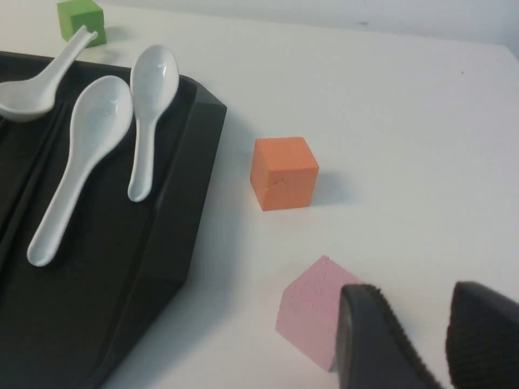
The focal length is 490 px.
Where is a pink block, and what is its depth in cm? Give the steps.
Position in the image: (308, 307)
Endpoints: (300, 350), (332, 261)
Apparent size = sqrt((332 - 300)^2 + (350 - 261)^2) = 95 px
Real size ≈ 5.0 cm
Depth = focal length * real size / apparent size = 490 * 5.0 / 95 = 25.8 cm
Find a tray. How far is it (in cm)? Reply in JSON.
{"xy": [73, 309], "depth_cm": 27.7}
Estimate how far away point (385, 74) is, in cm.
49.8
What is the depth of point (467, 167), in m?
0.385
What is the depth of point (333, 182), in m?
0.369
